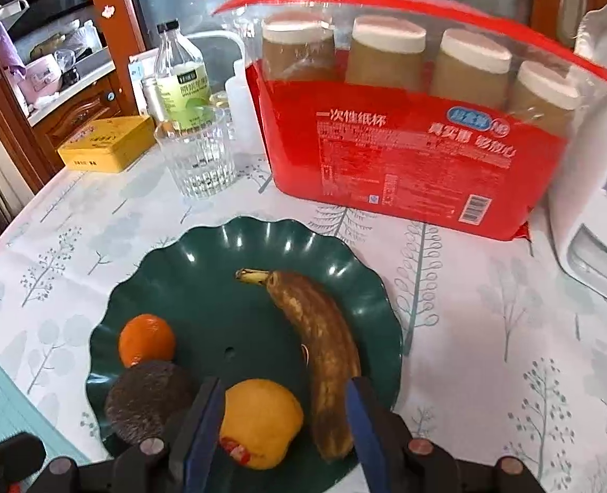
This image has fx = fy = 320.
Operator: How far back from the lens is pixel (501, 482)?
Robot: 0.052m
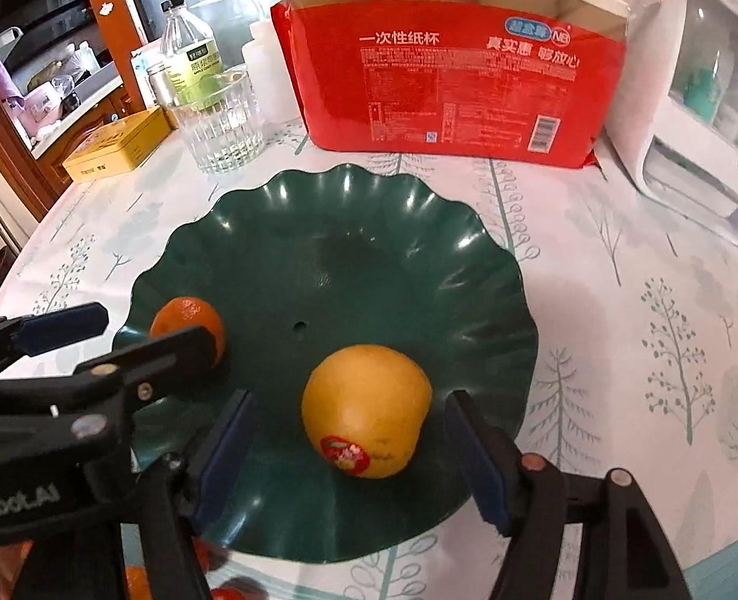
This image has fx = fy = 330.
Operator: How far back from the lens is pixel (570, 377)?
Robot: 0.162m
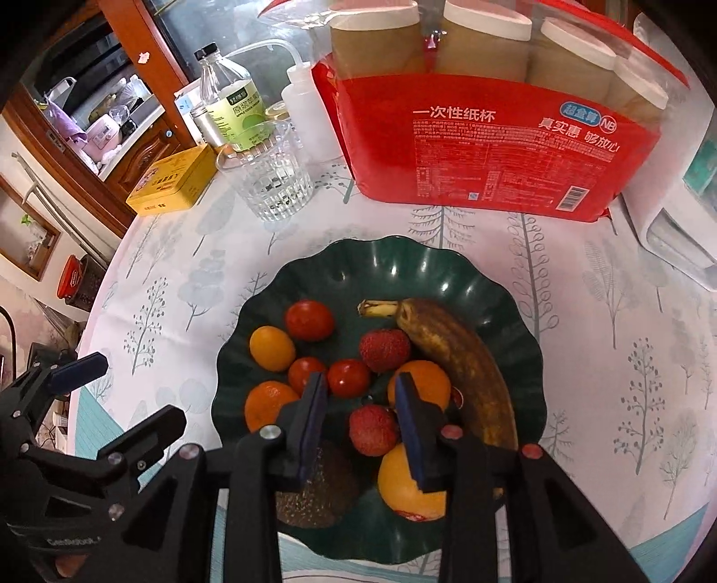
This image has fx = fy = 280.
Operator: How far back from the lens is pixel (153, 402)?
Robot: 0.226m
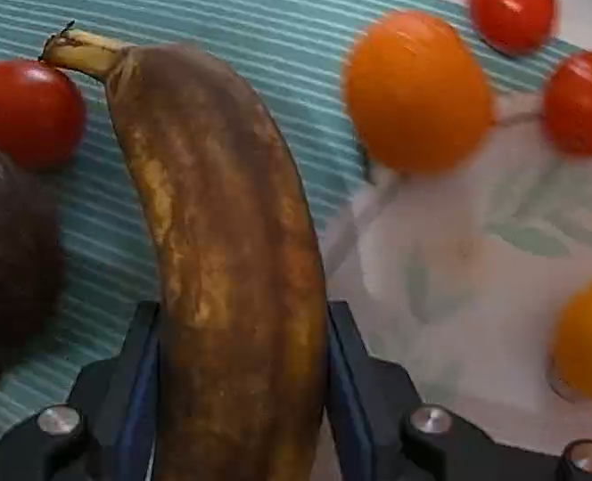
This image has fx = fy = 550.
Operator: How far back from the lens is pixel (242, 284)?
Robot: 0.102m
